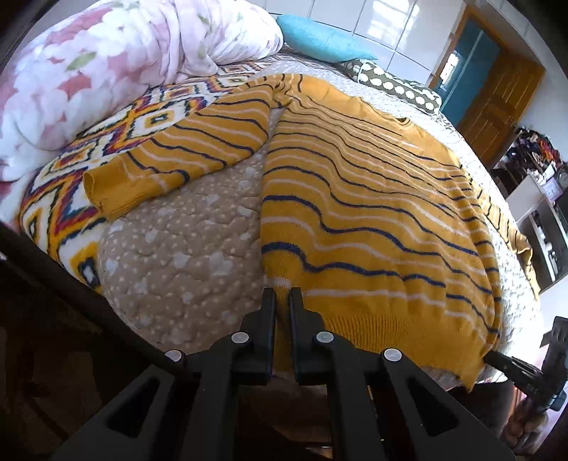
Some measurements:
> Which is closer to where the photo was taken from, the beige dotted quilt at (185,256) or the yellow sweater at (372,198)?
beige dotted quilt
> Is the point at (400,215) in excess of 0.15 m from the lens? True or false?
True.
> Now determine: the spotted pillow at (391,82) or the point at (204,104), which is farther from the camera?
spotted pillow at (391,82)
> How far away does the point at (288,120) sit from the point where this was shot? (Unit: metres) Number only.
0.274
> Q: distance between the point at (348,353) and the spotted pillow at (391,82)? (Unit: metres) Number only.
0.911
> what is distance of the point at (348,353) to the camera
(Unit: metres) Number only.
0.065
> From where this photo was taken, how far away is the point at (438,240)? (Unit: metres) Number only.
0.203
